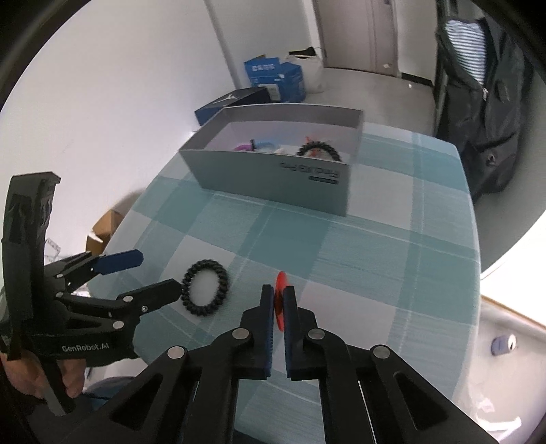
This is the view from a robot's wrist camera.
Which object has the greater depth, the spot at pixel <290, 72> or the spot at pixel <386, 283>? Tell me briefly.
Farther: the spot at pixel <290, 72>

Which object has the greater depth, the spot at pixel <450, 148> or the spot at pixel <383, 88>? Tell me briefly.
Farther: the spot at pixel <383, 88>

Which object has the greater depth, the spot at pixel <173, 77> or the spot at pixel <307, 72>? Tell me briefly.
Farther: the spot at pixel <307, 72>

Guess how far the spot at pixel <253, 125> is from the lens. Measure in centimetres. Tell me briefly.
25 centimeters from the camera.

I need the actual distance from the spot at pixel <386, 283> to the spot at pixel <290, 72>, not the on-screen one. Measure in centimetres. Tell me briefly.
Somewhere around 137 centimeters.

